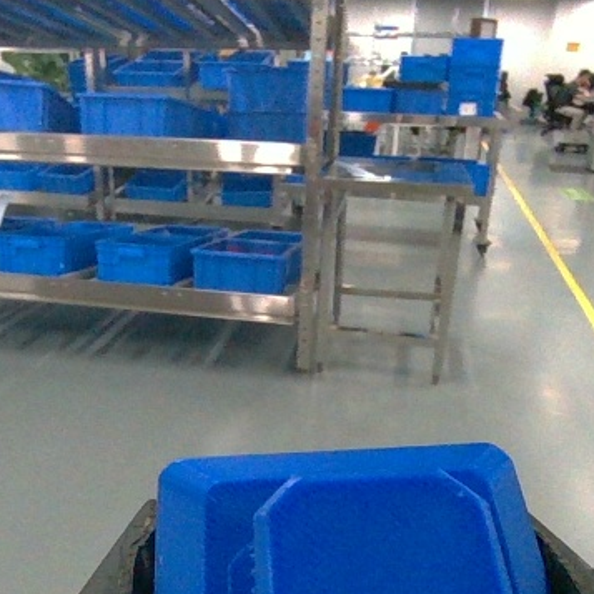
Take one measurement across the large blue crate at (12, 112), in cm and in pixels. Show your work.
Actual span ≈ 16.5 cm
Endpoints: (12, 131), (14, 79)
Apparent span = √((14 - 12)² + (131 - 79)²) = 52 px
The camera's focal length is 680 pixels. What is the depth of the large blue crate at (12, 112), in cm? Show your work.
Depth = focal length × actual span / apparent span = 680 × 16.5 / 52 = 215.8 cm
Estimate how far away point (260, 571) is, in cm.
7.0
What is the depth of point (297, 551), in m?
0.071
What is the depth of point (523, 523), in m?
0.081
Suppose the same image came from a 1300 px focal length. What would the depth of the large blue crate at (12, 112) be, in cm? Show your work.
Depth = focal length × actual span / apparent span = 1300 × 16.5 / 52 = 412.5 cm
